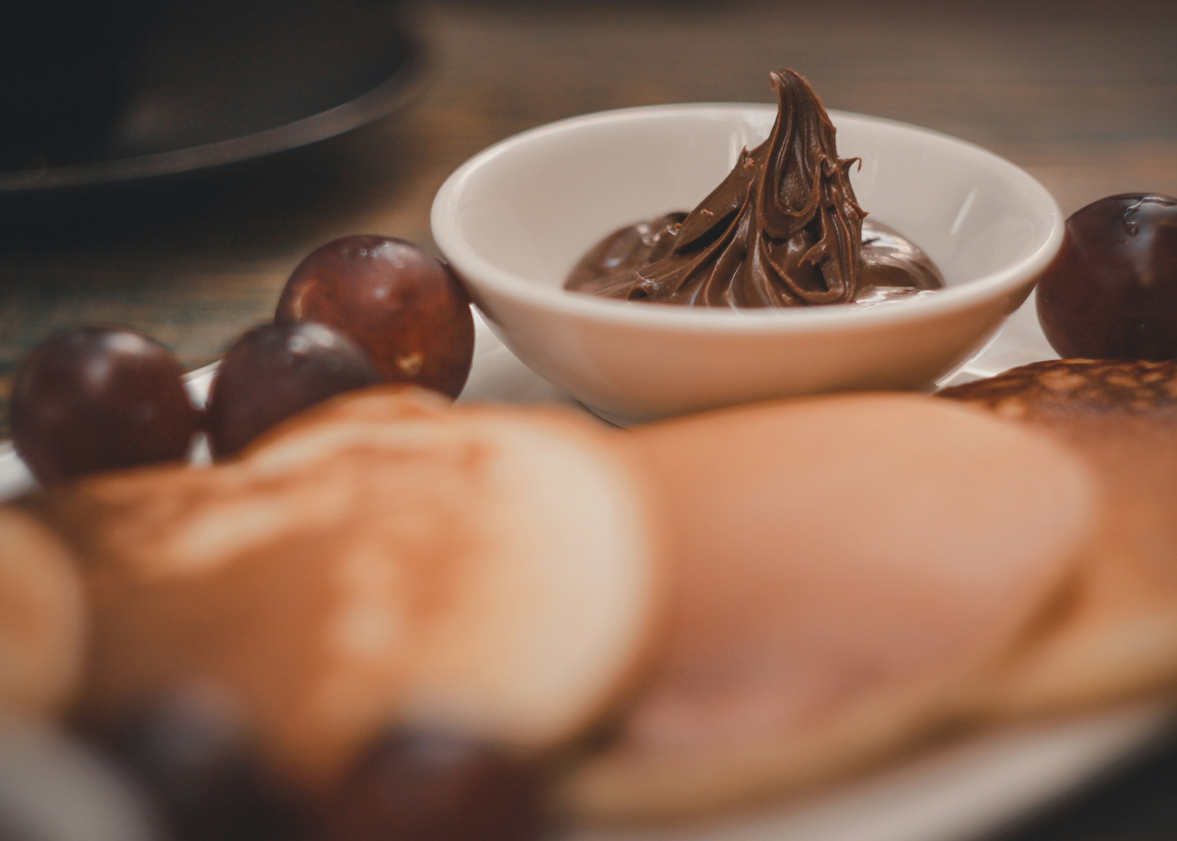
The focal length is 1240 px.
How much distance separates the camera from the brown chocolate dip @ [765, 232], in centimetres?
17.1 centimetres

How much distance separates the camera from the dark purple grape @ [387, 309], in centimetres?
15.6 centimetres

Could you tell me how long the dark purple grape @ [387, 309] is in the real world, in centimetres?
2.5 centimetres

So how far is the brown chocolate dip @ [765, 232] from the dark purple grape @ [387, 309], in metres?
0.053 metres

